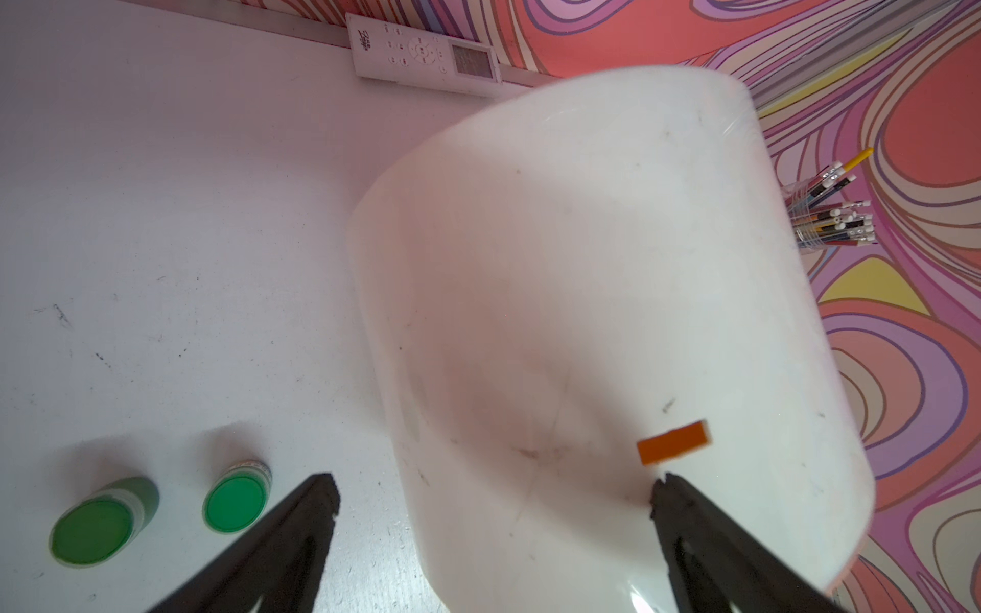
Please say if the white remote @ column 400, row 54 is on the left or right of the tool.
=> That's left.
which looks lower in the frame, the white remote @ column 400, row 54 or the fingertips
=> The fingertips are lower in the frame.
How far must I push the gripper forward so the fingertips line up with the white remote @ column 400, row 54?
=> 32 cm or so.
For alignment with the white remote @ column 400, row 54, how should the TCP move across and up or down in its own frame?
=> Move 9 cm to the left and 14 cm up.
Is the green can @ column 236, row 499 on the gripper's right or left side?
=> I'm going with left.
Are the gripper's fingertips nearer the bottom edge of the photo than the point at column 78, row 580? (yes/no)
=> No.
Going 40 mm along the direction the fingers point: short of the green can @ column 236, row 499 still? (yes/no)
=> Yes
